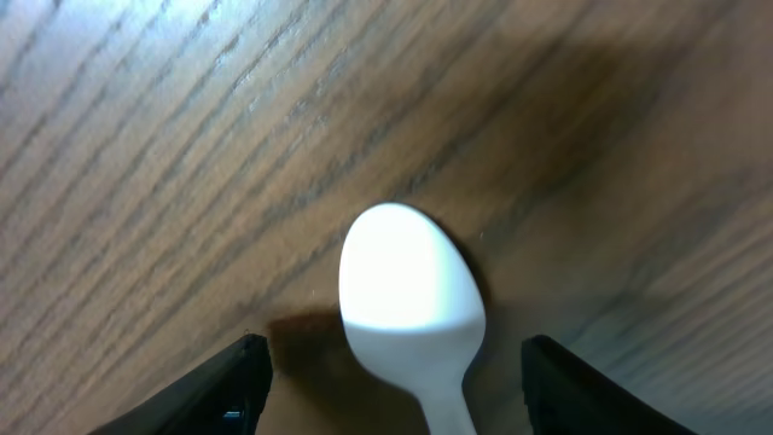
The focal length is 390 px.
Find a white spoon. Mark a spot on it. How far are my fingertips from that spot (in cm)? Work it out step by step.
Where the fingertips would meet: at (385, 356), depth ≈ 9.5 cm
White spoon: at (412, 303), depth ≈ 9.3 cm
Forward = object depth - fingertip depth = 9.3 - 9.5 = -0.2 cm
Right of the fingertips ≈ 0.6 cm
Down from the fingertips ≈ -1.3 cm
Distance = sqrt(forward^2 + right^2 + down^2) = sqrt((-0.2)^2 + 0.6^2 + (-1.3)^2) = 1.4 cm
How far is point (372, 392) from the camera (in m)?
0.113
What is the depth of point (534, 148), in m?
0.089
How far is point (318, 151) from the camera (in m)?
0.084
